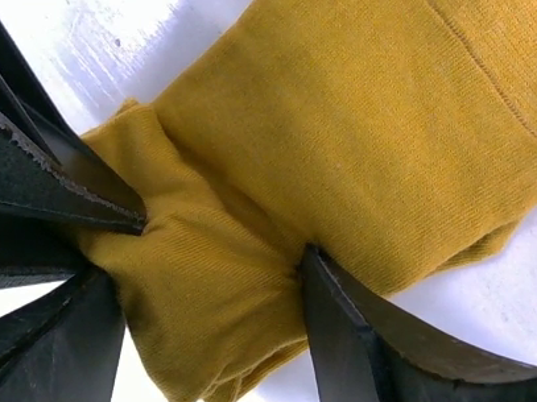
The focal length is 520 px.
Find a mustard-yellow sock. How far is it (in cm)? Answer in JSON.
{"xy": [400, 95], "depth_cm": 12.2}
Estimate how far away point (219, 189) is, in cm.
13.8
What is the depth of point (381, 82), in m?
0.123
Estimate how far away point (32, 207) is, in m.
0.090
